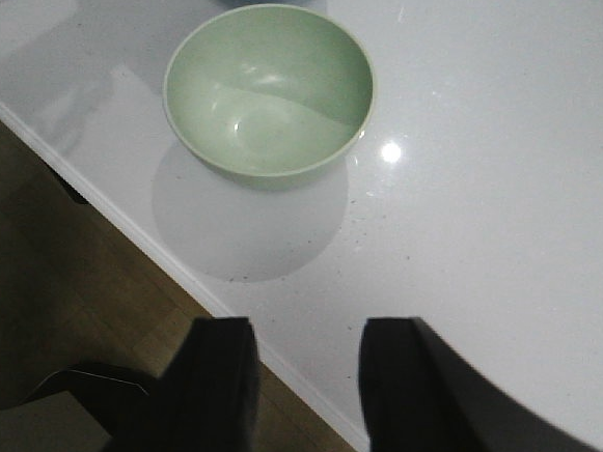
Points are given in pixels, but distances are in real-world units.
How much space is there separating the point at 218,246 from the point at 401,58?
21.0cm

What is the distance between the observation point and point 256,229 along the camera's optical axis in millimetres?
346

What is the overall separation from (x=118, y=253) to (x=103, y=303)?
0.118m

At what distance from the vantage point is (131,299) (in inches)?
44.99

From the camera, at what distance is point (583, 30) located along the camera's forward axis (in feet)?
1.378

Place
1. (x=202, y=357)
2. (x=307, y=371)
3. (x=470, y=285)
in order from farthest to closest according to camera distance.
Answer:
(x=470, y=285) → (x=307, y=371) → (x=202, y=357)

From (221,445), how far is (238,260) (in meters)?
0.264

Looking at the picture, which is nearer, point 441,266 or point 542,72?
point 441,266

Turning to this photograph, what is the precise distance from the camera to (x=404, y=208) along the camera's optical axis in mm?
353

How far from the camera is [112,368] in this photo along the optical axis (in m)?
1.083

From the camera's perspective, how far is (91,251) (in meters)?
1.186

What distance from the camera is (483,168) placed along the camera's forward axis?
36.7cm

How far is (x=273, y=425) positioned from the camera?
39.63 inches

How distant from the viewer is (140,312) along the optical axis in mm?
1131

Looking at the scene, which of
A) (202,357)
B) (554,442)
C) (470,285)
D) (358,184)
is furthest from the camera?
(358,184)

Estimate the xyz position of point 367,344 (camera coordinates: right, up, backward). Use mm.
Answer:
(13, -24, -103)

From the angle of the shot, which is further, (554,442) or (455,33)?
(455,33)

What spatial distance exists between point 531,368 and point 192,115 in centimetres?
26.4

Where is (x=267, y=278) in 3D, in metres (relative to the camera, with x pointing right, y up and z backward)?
(-0.022, -0.034, -0.333)

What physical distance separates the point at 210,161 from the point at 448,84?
208 millimetres

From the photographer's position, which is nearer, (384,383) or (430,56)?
(384,383)

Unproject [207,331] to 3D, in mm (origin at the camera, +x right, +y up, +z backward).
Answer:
(-19, -22, -105)

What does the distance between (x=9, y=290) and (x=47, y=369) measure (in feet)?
0.679
